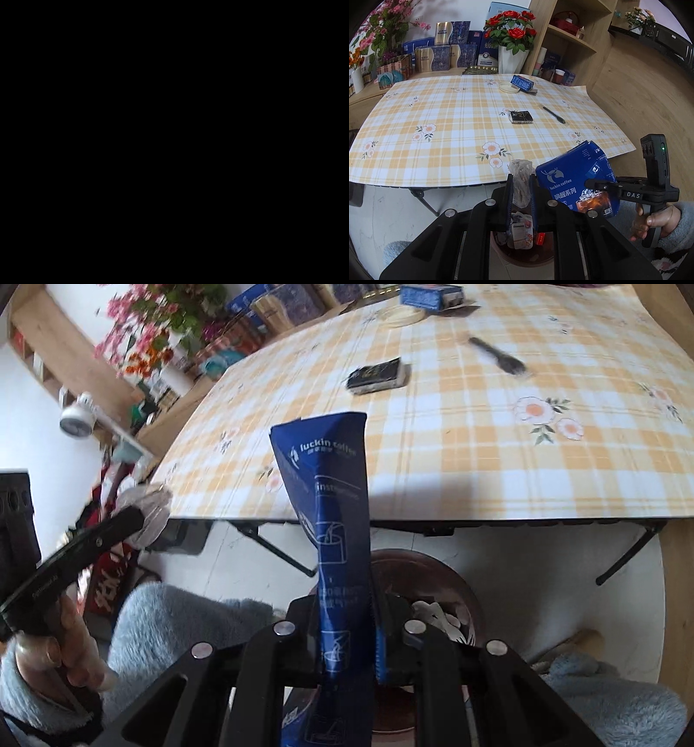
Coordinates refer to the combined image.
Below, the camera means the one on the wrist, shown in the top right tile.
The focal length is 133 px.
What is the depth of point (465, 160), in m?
0.252
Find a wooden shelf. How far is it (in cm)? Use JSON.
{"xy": [569, 37], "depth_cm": 55.2}
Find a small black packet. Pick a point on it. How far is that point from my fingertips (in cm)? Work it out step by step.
Where the fingertips would meet: pixel (520, 177), depth ≈ 13.1 cm
Small black packet: pixel (520, 116), depth ≈ 37.1 cm
Forward = object depth − fingertip depth = 37.1 − 13.1 = 24.0 cm
Right of the fingertips ≈ 0.0 cm
Down from the fingertips ≈ -11.0 cm
Total distance = √(forward² + right² + down²) = √(24.0² + 0.0² + (-11.0)²) = 26.4 cm
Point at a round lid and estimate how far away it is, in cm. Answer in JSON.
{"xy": [508, 87], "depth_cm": 53.8}
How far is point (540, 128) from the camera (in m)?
0.390
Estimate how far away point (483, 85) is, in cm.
51.0
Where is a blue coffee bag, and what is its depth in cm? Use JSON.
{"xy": [566, 185], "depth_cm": 23.0}
